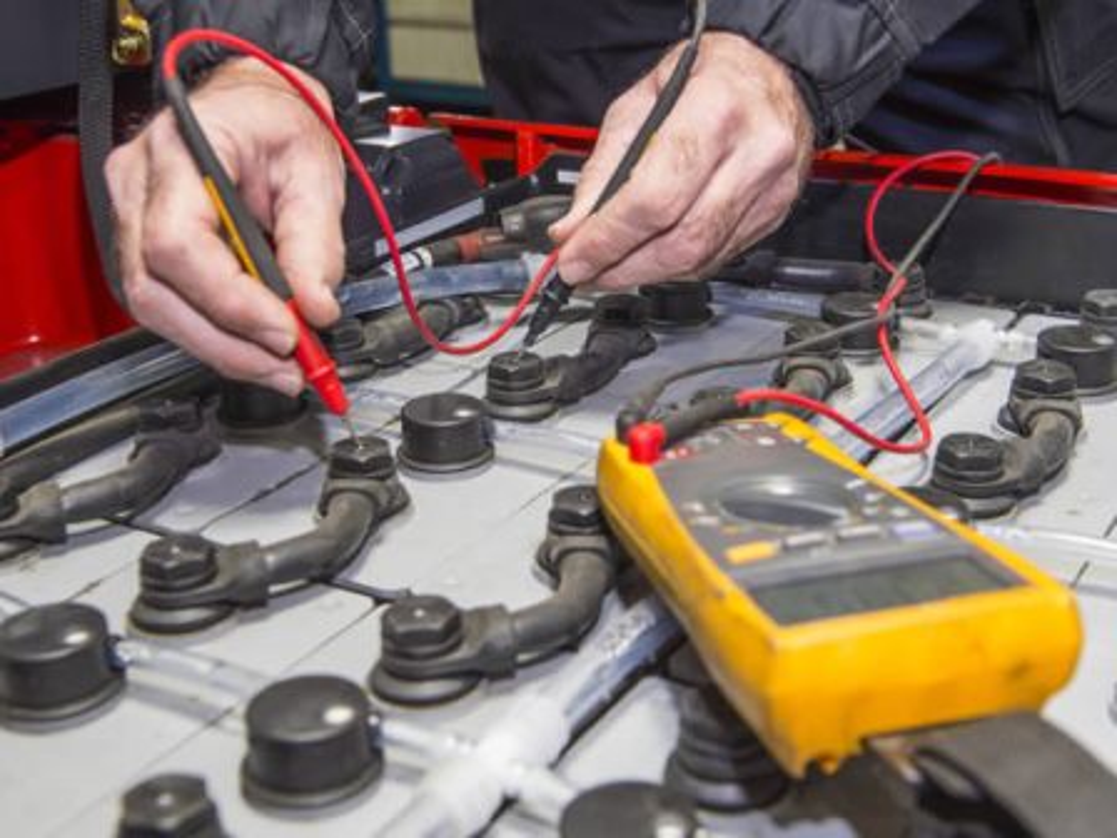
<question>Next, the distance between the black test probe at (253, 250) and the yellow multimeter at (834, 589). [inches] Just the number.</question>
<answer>12.0</answer>
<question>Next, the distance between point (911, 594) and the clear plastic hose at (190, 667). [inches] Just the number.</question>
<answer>10.3</answer>
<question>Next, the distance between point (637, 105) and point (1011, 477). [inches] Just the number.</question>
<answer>10.1</answer>
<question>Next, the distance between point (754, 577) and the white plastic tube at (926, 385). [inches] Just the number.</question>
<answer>12.5</answer>
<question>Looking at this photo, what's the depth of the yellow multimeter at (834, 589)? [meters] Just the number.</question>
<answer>0.685</answer>
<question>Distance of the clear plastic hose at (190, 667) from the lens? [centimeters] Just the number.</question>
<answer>76.9</answer>
